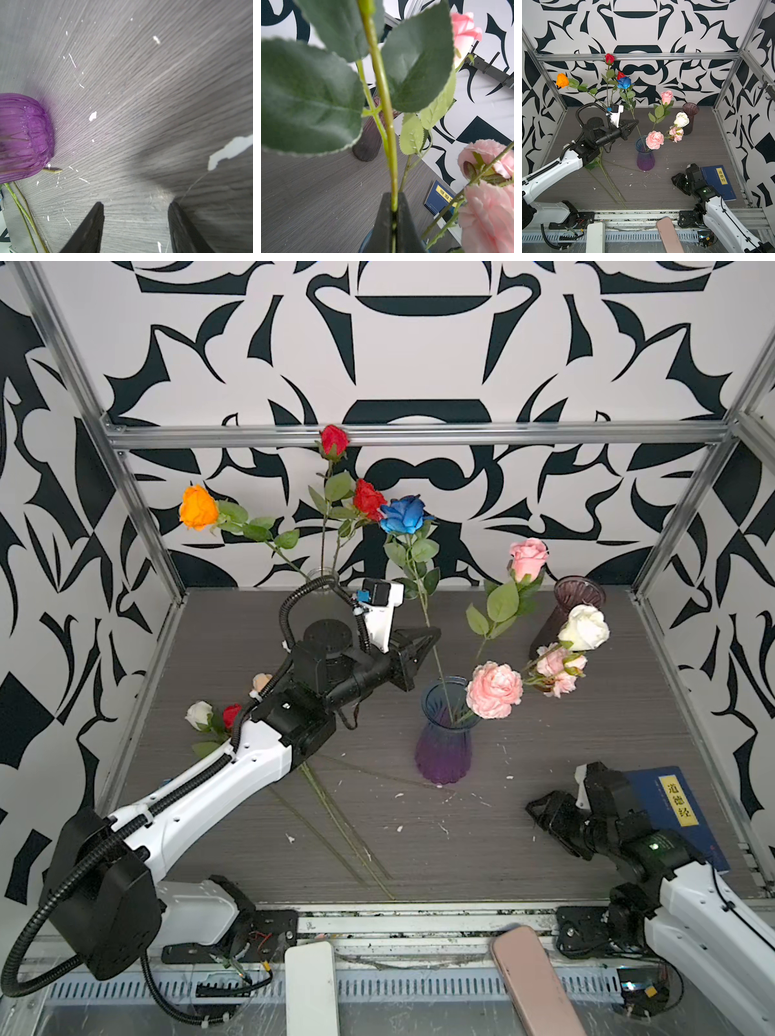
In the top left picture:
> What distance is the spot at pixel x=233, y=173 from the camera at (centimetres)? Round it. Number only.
7
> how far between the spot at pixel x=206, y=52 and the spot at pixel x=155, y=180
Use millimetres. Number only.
80
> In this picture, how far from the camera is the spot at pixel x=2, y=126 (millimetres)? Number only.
159
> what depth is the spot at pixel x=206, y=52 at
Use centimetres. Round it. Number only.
7
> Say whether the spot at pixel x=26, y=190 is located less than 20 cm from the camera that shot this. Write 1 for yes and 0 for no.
0
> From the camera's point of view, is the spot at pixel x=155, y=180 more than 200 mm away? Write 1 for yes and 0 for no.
0
